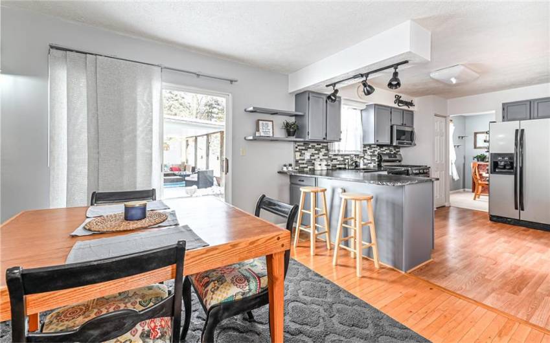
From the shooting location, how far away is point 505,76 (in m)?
4.23

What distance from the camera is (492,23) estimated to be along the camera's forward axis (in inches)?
101

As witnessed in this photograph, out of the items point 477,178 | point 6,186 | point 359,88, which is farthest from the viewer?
point 477,178

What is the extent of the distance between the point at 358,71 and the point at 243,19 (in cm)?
148

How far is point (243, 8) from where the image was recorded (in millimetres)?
2295

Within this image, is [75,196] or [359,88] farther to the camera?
[359,88]

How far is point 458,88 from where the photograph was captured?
502 cm

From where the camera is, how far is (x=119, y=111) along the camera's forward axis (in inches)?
109

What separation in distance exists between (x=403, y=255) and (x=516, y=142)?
3575 mm

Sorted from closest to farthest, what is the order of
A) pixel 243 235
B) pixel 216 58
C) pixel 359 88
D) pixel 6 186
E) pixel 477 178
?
pixel 243 235
pixel 6 186
pixel 216 58
pixel 359 88
pixel 477 178

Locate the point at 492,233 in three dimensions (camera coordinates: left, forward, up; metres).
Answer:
(-3.29, 3.82, -0.95)

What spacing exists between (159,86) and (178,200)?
169 cm

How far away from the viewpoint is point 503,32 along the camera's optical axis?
9.06ft

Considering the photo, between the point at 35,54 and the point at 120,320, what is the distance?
2922mm

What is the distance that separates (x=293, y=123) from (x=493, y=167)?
382 cm

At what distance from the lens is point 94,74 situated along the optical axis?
8.64ft

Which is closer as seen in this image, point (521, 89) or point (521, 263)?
point (521, 263)

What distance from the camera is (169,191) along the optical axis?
10.6 feet

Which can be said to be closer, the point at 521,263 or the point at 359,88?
the point at 521,263

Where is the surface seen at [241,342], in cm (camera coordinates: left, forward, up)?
(21, 158, -107)

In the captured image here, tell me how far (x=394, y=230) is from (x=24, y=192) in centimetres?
368

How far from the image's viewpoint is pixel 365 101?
490cm

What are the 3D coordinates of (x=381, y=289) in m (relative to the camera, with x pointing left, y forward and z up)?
(-0.94, 2.21, -1.04)
